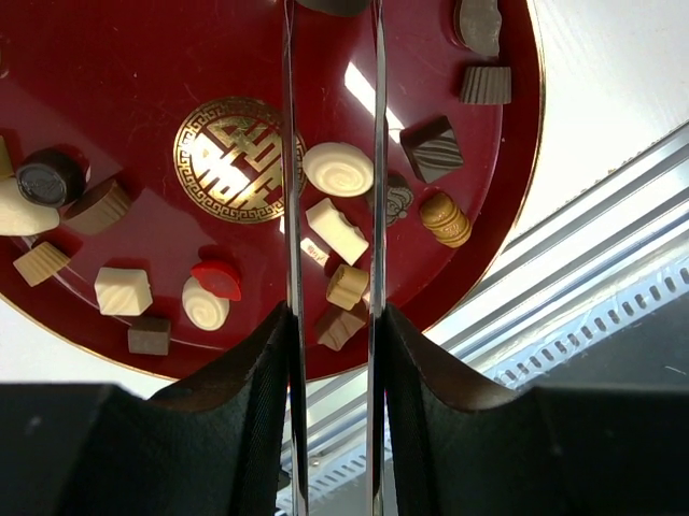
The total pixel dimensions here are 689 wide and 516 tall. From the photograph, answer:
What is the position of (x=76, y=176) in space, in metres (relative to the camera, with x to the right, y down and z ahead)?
(-0.137, -0.043, 0.214)

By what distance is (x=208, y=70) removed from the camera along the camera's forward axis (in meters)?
0.197

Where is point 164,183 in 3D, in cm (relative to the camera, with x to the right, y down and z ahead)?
(-9.7, -4.1, 22.6)

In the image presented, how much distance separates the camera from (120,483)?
0.101 ft

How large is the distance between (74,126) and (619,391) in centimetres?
24.4

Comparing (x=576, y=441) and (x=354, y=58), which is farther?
(x=354, y=58)

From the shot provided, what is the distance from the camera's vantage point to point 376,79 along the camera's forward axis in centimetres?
20.4

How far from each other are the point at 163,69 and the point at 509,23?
159 millimetres

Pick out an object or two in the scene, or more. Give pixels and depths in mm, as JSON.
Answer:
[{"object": "plate", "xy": [130, 65], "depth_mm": 193}, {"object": "round gold emblem", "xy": [239, 161], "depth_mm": 222}]

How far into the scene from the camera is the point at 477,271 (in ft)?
0.831

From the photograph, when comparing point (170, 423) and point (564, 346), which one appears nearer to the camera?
point (170, 423)

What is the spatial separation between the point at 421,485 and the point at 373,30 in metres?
0.191

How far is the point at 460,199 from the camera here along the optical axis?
246 millimetres

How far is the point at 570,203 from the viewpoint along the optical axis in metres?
0.261

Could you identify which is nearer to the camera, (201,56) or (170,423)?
(170,423)

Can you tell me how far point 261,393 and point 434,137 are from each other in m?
0.173

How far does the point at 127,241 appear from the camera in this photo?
24.4cm

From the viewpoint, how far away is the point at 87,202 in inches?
8.28
